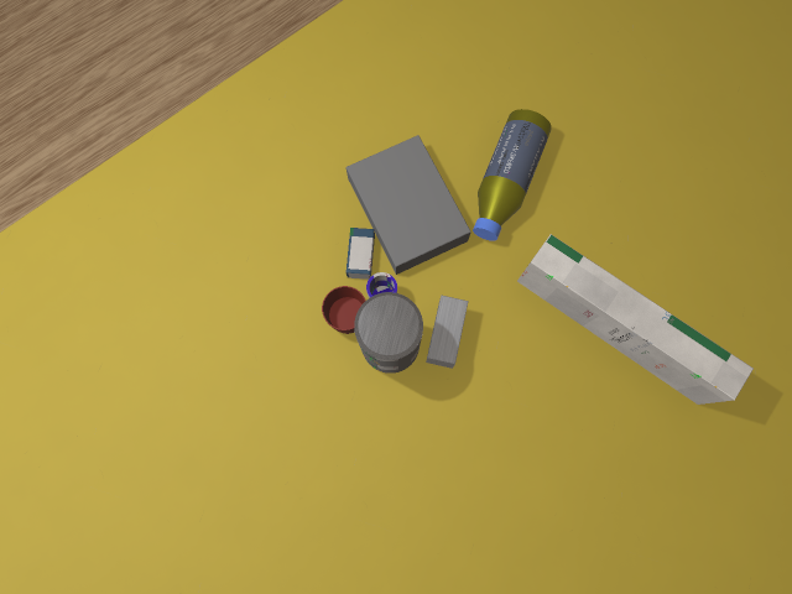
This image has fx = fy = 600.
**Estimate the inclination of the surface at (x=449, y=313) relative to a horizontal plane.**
Roughly 0°.

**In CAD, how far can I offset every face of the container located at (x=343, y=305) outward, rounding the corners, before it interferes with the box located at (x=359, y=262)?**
Roughly 2.1 centimeters.

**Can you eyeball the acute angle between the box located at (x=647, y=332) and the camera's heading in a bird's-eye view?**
Roughly 52°.

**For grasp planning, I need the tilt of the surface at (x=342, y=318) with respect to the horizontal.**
Roughly 0°.

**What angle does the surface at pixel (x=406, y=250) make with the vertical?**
Roughly 90°.

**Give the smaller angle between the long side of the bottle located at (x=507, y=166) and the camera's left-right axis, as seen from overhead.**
Roughly 67°.

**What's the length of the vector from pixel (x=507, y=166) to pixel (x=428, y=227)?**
Roughly 11.3 centimeters.

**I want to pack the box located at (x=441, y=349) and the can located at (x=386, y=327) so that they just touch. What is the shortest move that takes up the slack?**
Roughly 1.1 centimeters.

